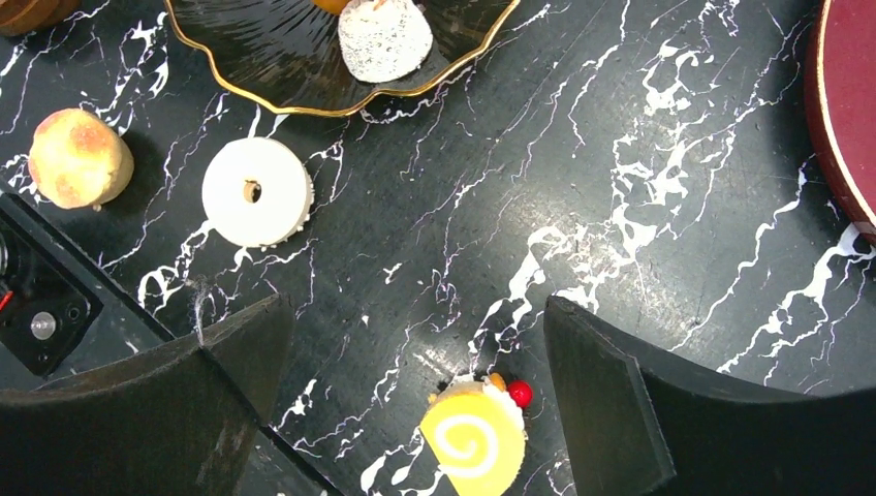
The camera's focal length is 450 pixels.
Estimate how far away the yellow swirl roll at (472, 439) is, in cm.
24.6
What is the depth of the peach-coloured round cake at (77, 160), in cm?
29.4
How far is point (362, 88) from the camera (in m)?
0.271
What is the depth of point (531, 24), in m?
0.282
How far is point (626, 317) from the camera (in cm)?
26.3
